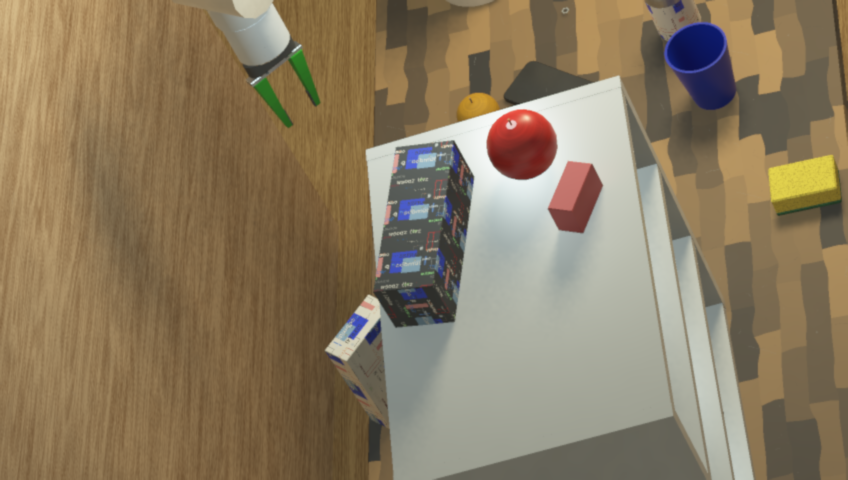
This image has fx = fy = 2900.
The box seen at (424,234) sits 10.5 ft from the camera.
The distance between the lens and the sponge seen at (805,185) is 12.1 ft.
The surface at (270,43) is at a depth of 12.3 ft.
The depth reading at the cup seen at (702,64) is 12.7 ft.
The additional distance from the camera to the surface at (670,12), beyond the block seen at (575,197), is 2.3 ft.
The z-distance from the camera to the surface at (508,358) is 10.3 ft.
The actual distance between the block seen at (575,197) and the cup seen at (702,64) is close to 2.4 ft.
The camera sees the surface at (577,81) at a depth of 13.0 ft.
